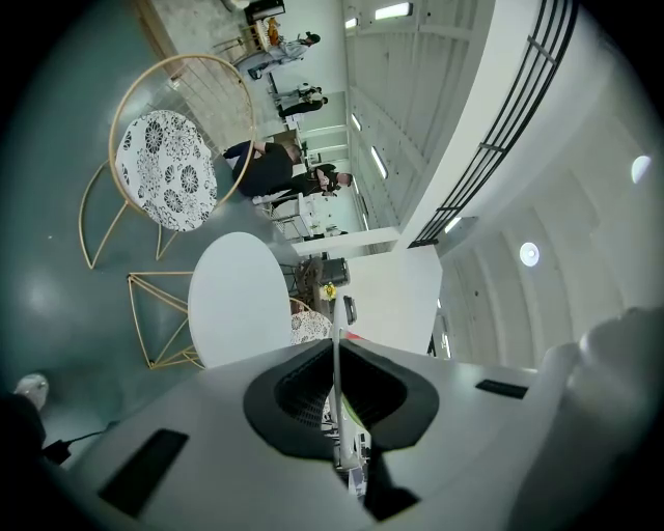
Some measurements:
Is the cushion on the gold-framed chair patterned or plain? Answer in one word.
Patterned
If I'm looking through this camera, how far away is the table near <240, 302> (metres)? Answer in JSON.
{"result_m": 0.38}
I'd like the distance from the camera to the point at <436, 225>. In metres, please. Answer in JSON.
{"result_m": 3.30}
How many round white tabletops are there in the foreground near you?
There is one round white tabletop in the foreground.
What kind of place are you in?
A large indoor hall with white walls
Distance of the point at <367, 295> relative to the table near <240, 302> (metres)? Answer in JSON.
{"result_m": 3.39}
